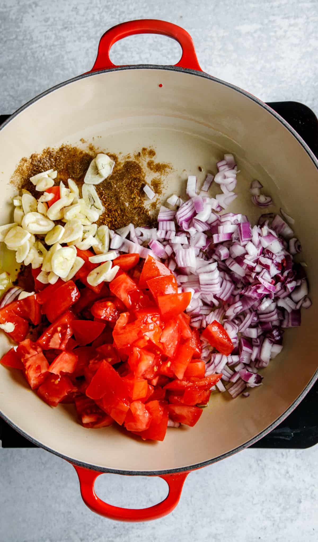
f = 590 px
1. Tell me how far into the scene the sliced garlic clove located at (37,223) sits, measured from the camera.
55.4 cm, roughly.
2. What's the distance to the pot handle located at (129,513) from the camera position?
It's about 51.0 cm away.
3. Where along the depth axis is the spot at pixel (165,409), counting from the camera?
Roughly 54.0 cm from the viewpoint.
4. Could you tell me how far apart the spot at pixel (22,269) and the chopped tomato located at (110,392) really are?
Just about 15.4 cm.
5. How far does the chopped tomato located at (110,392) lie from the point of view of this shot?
51.4 cm from the camera.
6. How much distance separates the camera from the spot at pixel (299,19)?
61.4 cm, roughly.
